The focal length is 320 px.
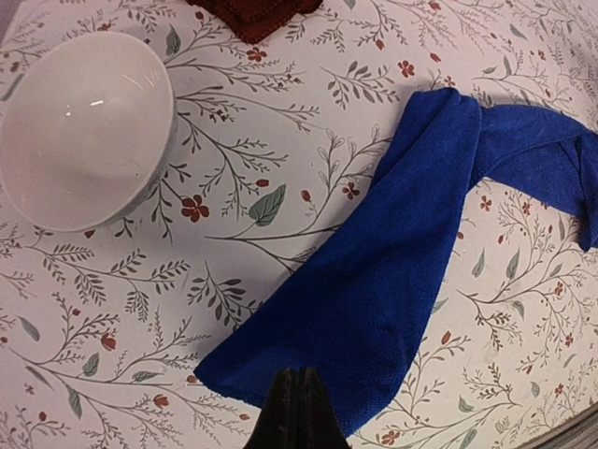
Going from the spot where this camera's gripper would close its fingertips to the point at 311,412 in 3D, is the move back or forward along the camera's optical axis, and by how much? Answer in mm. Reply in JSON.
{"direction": "back", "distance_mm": 26}

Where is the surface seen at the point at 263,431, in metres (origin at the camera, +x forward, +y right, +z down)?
(0.061, -0.007, 0.048)

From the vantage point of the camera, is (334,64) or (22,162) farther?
(334,64)

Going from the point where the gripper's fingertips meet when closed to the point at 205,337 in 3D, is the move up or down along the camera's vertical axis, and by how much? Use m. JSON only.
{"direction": "down", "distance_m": 0.028}

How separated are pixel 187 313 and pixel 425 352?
183 millimetres

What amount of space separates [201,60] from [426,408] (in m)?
0.335

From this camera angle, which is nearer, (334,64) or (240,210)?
(240,210)

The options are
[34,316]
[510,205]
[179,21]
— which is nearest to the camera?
[34,316]

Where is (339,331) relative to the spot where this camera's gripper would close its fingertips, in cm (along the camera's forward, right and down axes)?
(8.8, 2.6, 1.5)

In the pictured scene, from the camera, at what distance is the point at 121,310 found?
19.3cm

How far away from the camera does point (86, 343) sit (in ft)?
0.608

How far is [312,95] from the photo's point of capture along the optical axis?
227mm

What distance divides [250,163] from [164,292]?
0.348 feet

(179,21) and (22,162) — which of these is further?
(179,21)

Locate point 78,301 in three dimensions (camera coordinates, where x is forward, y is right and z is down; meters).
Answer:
(0.187, -0.156, 0.058)

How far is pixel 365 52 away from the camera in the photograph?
0.238 metres

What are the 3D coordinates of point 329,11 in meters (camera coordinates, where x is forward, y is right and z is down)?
(0.236, 0.029, -0.182)

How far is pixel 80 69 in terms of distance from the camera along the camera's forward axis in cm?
14.9

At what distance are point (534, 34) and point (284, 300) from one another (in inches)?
17.55

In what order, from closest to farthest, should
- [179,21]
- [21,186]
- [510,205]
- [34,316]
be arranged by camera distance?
[21,186], [34,316], [179,21], [510,205]

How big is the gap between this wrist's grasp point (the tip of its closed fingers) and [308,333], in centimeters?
9.3

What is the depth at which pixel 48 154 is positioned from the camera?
0.155 metres

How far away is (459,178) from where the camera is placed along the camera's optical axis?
0.212 meters

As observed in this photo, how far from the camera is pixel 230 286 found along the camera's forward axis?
0.207 m

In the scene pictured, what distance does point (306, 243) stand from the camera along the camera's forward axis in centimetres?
21.7

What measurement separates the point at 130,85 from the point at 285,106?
0.360ft

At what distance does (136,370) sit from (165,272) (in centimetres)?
7.7
